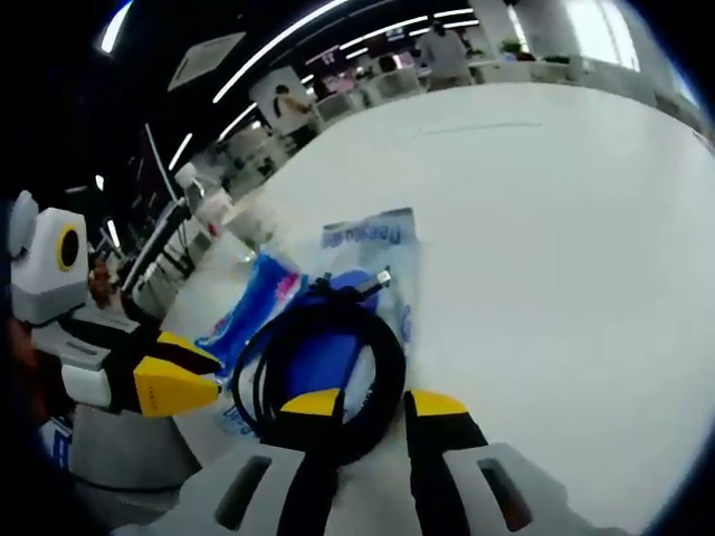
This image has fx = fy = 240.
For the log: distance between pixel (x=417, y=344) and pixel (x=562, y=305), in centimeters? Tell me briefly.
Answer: Looks like 9.9 cm.
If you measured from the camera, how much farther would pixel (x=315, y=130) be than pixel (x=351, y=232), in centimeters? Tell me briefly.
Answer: Something like 244.4 cm.
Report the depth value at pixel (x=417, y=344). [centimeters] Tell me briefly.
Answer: Its depth is about 14.3 cm.
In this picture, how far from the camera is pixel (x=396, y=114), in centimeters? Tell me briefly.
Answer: 57.8 cm or so.
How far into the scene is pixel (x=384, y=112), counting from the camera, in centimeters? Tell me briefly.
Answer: That's 67.6 cm.
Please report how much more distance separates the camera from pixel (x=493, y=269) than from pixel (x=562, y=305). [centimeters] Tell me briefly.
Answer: It's 4.0 cm deeper.
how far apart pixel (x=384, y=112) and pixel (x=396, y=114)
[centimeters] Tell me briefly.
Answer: I'd say 13.6 cm.
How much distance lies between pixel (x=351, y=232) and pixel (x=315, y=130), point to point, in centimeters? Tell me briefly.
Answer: Looks like 320.2 cm.
